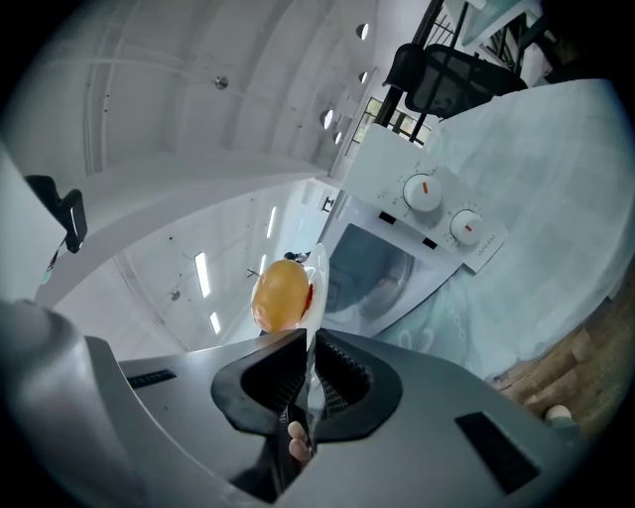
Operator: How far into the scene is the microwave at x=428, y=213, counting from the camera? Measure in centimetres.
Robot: About 14.3 centimetres
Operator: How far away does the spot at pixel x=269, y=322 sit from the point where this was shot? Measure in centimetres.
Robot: About 14.5 centimetres
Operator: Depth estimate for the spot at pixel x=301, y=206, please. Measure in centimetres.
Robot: About 504.7 centimetres
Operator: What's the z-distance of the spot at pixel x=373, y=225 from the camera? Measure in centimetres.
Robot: About 19.7 centimetres
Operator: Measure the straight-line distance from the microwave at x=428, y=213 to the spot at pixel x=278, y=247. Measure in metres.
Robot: About 5.866 metres
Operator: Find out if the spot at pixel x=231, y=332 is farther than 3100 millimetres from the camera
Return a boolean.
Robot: True
